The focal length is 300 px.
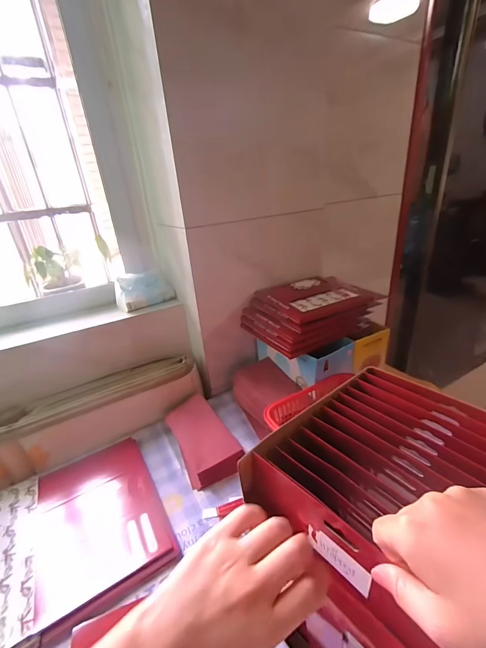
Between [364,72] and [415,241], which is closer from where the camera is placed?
[364,72]

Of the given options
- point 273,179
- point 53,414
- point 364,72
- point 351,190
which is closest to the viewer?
point 53,414

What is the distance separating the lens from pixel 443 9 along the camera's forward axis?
100.4cm

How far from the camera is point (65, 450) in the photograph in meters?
0.57

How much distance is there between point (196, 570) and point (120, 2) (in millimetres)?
887

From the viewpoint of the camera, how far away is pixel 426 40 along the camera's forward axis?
33.98 inches

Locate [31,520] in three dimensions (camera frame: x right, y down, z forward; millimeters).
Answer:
(-340, 315, 477)

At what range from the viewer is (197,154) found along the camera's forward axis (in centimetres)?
56.8

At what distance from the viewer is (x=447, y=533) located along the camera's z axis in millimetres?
161

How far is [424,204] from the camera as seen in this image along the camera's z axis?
1.46 metres

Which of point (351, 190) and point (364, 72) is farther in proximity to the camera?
point (351, 190)

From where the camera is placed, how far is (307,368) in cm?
61.8

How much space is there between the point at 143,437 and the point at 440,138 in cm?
147.9

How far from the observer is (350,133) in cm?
96.9

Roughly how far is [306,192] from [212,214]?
0.24 m

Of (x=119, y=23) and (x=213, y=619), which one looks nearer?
(x=213, y=619)

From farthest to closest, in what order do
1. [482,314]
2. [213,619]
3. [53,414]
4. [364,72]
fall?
[482,314] > [364,72] > [53,414] > [213,619]

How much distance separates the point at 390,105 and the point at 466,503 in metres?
1.13

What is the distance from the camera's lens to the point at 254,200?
66.0cm

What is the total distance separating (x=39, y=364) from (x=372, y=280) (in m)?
1.61

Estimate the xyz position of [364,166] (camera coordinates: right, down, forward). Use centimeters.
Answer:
(41.5, -53.6, 101.3)

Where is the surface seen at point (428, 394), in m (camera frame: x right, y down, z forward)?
(0.217, 0.082, 0.347)

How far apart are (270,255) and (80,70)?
55.2 centimetres
